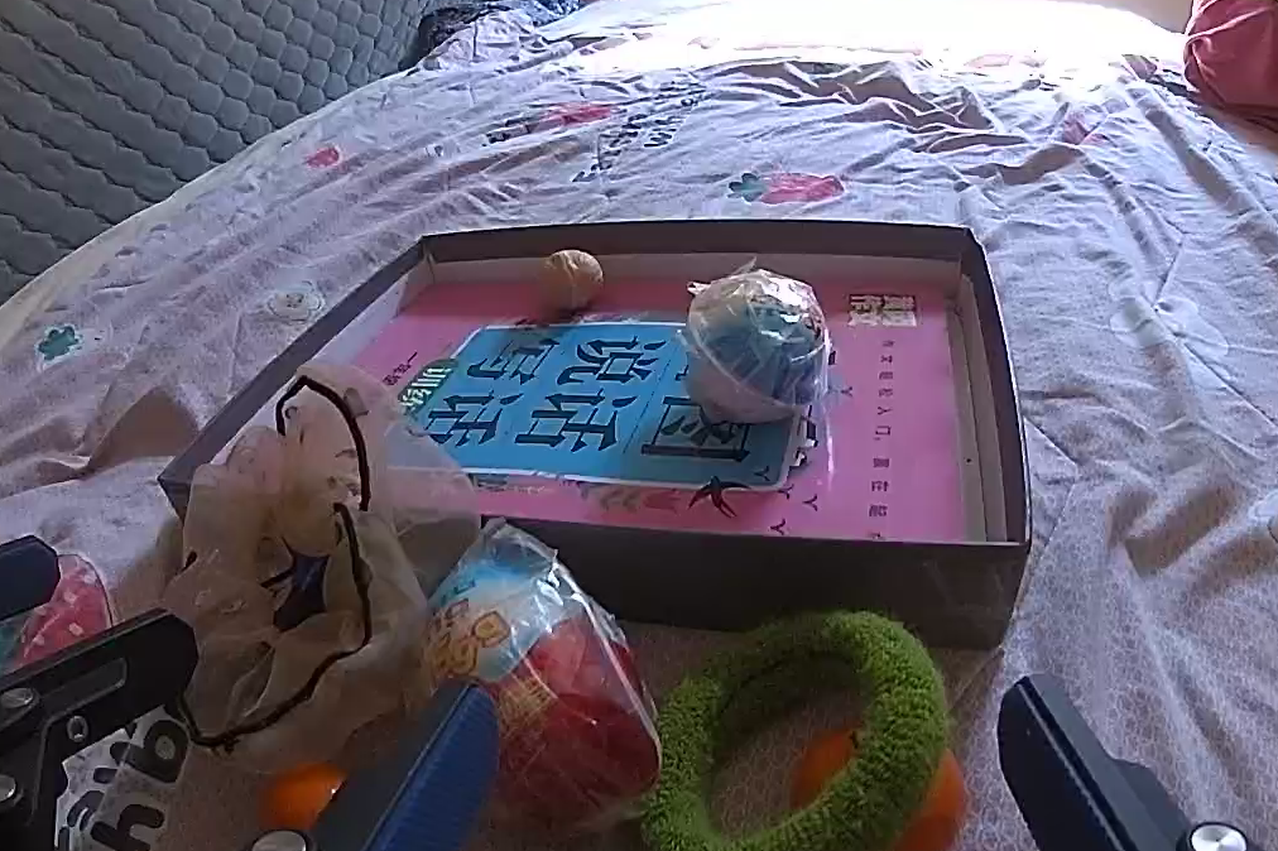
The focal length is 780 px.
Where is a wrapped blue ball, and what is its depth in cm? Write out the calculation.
Position in the image: (758, 351)
Edges: (691, 354), (828, 337)
Size in pixels = √((828 − 691)² + (354 − 337)²) = 138 px
Physical size ≈ 4.7 cm
Distance = focal length × physical size ÷ size in pixels = 780 × 4.7 ÷ 138 = 26.6 cm
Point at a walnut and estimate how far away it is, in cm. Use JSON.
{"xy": [570, 279], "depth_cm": 35.6}
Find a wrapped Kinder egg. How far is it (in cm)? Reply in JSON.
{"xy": [546, 682], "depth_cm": 15.0}
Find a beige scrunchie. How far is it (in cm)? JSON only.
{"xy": [296, 570], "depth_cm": 18.6}
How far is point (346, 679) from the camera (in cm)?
16.2
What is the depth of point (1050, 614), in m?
0.21
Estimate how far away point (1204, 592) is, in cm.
21.7
